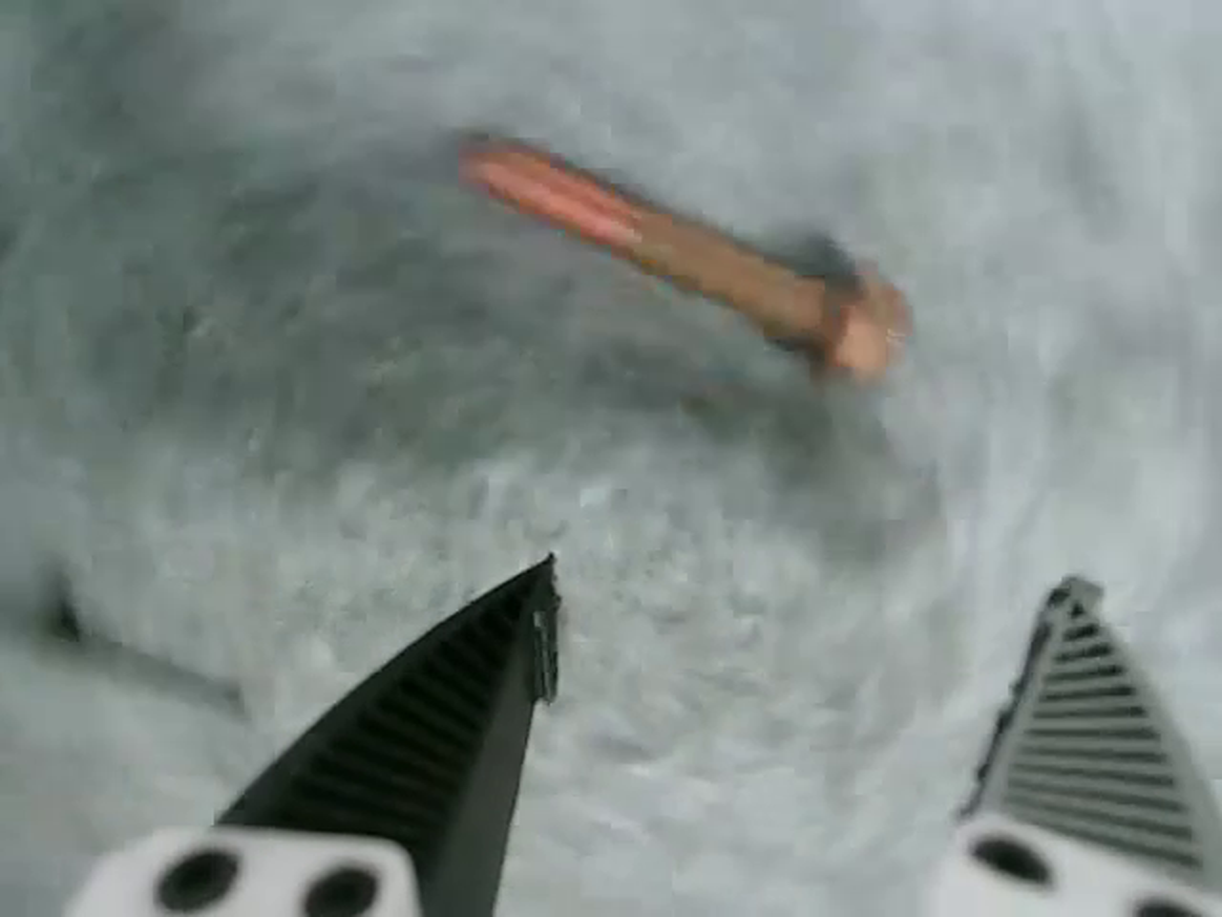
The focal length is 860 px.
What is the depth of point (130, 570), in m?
0.156
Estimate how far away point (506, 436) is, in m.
0.151
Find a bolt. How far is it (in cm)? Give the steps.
Position in the image: (680, 253)
Edge pixels: (493, 196), (906, 340)
Size in pixels = √((906 - 493)² + (340 - 196)²) = 437 px
Real size ≈ 7.5 cm
Distance = focal length · real size / size in pixels = 860 · 7.5 / 437 = 14.8 cm
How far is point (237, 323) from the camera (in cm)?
14.9
